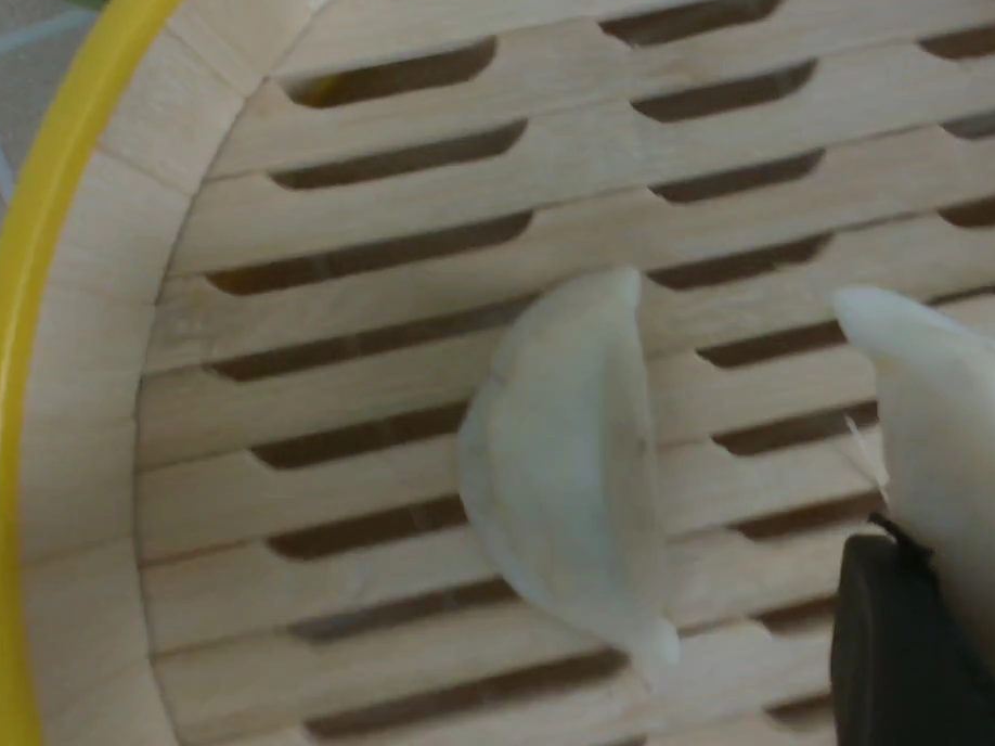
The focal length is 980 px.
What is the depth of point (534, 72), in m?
0.167
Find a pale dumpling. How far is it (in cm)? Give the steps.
Position in the image: (555, 440)
Endpoints: (460, 494), (655, 474)
Size in pixels = √((655 - 460)² + (494 - 474)²) = 196 px
True size ≈ 3.1 cm
Distance = focal length × true size / size in pixels = 980 × 3.1 / 196 = 15.5 cm
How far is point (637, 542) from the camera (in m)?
0.151
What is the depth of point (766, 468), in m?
0.160
